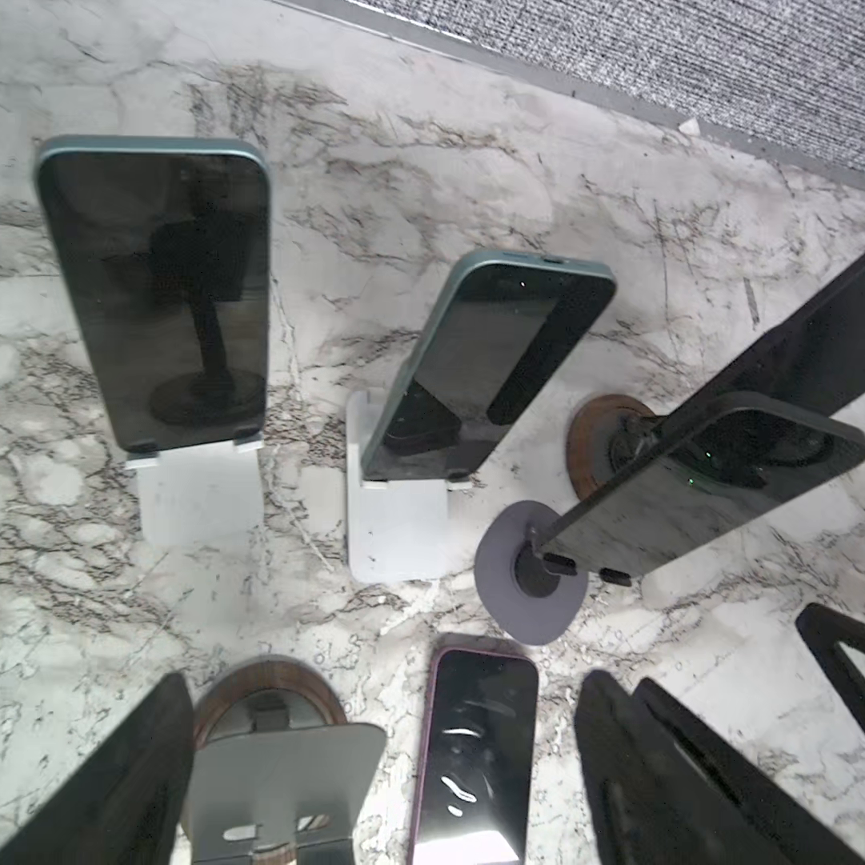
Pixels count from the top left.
**To get the teal-edged phone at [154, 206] out of the picture by the shortest sideways route, do I slide it right or left?**
Left.

**Suppose the white stand at [197, 486] moved straight down the image without any sideways drift. Would it end up in the left half of the frame?**
Yes.

**Tapping the teal-edged phone on its right edge sends it which way, toward the centre or away from the centre of the image?**
Away from the centre.

